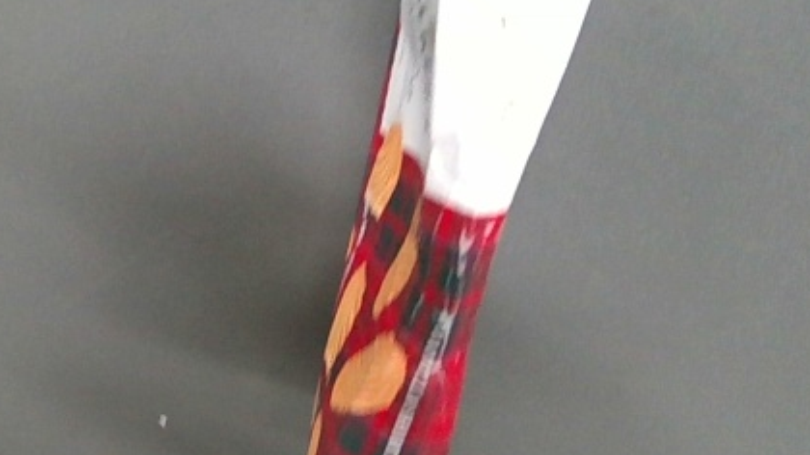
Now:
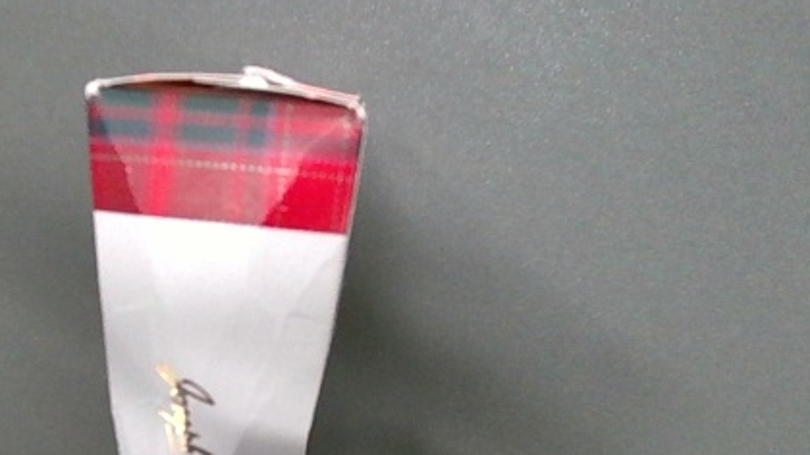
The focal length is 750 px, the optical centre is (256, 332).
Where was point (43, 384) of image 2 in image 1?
[259, 113]
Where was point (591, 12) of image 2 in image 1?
out of view
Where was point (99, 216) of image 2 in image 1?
out of view
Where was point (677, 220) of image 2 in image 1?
out of view
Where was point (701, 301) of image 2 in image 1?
[808, 50]
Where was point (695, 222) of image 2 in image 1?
out of view
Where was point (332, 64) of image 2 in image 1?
out of view
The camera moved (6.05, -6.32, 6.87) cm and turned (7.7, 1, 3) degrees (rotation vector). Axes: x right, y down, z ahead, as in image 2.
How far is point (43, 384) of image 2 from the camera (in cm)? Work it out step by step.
Same point in image 1: (259, 113)
Lens distortion: small
Corrected for the turn = (259, 113) rotated by (-7.7, -1, -3) degrees = (237, 219)
Shift in x = 237 − 43 = 194 px
Pixels from centre = 237 − 256 = -19 px
Depth = (focal length × move right − pixels from centre × move ahead) ÷ shift = (750 × 6.05 − (-19) × 6.87) ÷ 194 = (4537.5 − (-130.53)) ÷ 194 = 4668.03 ÷ 194 = 24.1 cm
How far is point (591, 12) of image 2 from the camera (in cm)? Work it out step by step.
Same point in image 1: out of view, so can't triangulate
Estimated depth ≈ 18.8 cm
